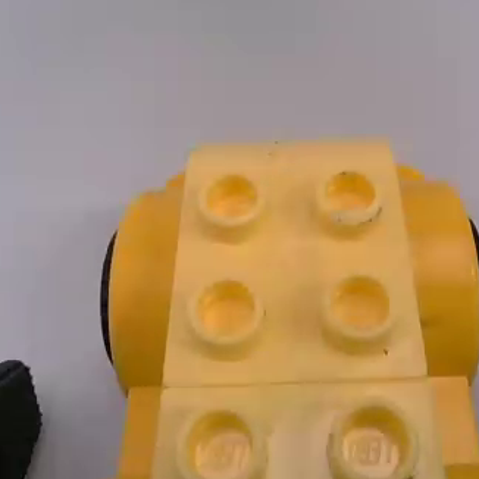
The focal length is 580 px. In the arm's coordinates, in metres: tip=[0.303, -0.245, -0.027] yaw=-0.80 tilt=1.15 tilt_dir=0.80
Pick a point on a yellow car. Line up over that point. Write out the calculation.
Yellow car: at (296, 262)
Spot straight below the gripper: (310, 388)
Offset right in the image ≈ 0.001 m
Offset up in the image ≈ 0.006 m
Image right, in the arm's axes = (cos(yaw), sin(yaw)) = (cos(-0.80), sin(-0.80)) = (0.697, -0.717)
Image up, in the arm's axes = (-sin(yaw), cos(yaw)) = (0.717, 0.697)
Move = offset right * image right + offset up * image up = 0.001 * (0.697, -0.717) + 0.006 * (0.717, 0.697) = (0.005, 0.003) m
Goal = tip + move = (0.303, -0.245) + (0.005, 0.003) = (0.308, -0.242) m
Distance to move = sqrt(0.005^2 + 0.003^2) = 0.006 m
Lined up before the move (within 0.02 m)? 0.006 < 0.02, so yes
